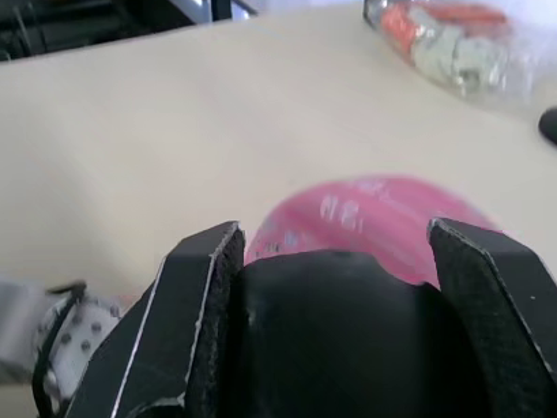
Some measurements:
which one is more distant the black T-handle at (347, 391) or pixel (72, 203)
pixel (72, 203)
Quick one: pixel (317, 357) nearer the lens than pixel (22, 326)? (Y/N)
Y
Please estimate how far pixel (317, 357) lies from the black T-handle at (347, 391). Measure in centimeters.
0.6
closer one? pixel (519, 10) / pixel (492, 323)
pixel (492, 323)
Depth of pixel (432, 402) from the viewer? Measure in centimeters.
6.8
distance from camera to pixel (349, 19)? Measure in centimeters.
89.8
